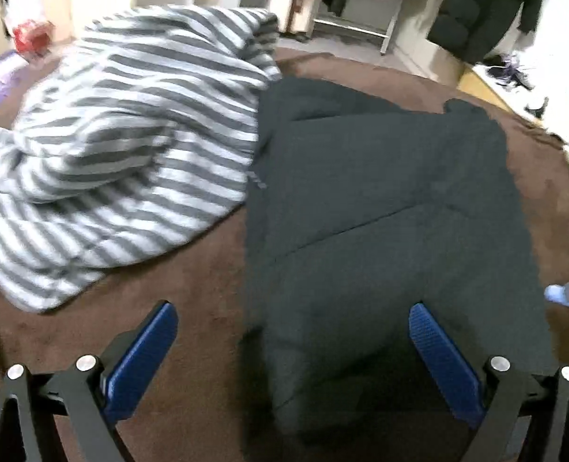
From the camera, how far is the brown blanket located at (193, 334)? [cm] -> 19.4 cm
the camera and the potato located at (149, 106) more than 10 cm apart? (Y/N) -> There isn't a potato in this view.
